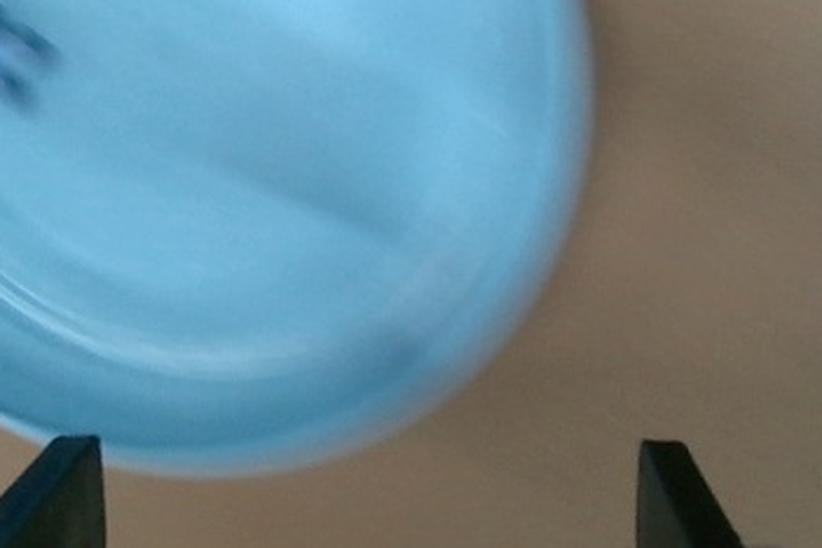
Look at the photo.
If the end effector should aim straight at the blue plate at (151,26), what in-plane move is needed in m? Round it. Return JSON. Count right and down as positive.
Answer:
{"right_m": -0.06, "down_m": -0.09}
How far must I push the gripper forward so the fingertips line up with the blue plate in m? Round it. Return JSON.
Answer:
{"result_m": 0.07}
